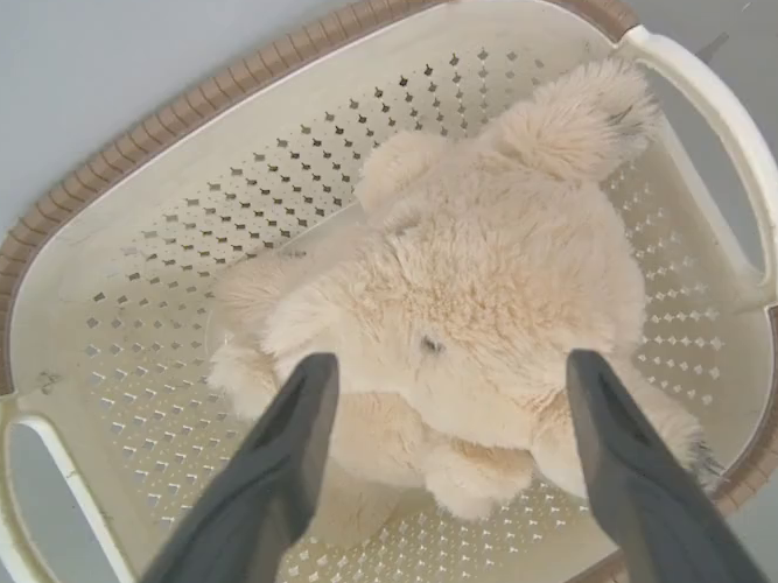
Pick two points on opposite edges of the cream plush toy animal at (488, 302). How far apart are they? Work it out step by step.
Real size: about 17.0 cm
Edge pixels: (211, 365), (639, 268)
Apparent size = sqrt((639 - 211)^2 + (365 - 268)^2) = 439 px
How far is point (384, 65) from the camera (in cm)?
24.7
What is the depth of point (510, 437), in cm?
20.4
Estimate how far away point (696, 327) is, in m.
0.253
